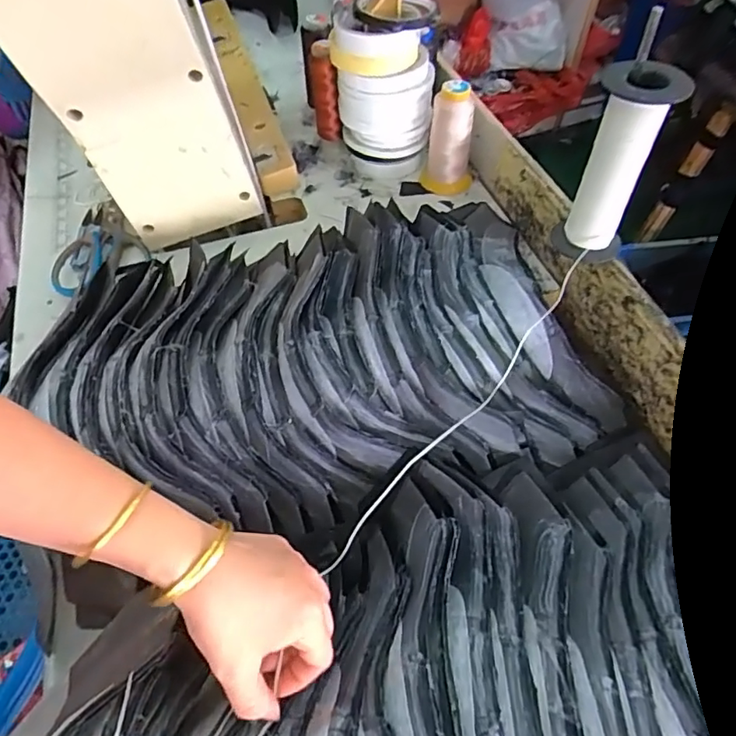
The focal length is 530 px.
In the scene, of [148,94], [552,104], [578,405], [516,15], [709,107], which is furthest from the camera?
[552,104]

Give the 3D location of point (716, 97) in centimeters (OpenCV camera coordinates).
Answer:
(87.3, -67.8, 133.6)

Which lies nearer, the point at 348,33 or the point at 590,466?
the point at 590,466

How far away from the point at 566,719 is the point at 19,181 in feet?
3.317

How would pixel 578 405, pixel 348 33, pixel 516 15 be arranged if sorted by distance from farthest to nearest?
pixel 516 15
pixel 348 33
pixel 578 405

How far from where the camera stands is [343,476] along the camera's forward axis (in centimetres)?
44.0

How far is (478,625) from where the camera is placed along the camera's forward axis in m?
0.353

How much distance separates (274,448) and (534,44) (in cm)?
199.0

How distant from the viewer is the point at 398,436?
1.406 feet

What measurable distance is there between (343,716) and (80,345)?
0.351 meters

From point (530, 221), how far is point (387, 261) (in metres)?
0.183

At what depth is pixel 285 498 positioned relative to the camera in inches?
16.70

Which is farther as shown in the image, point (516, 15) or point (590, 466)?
point (516, 15)

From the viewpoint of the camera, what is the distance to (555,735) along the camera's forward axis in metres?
0.303

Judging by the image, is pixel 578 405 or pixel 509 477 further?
pixel 578 405

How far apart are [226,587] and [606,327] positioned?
1.311 feet

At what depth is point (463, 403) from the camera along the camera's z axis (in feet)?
1.470

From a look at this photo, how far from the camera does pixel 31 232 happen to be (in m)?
0.629

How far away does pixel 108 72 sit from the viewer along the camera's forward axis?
42.1 centimetres

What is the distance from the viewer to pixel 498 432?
1.465ft

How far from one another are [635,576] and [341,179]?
1.742 ft

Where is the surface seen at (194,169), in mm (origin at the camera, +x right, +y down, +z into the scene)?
(-169, -194, 521)

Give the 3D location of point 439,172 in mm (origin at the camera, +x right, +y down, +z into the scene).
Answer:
(84, -232, 632)
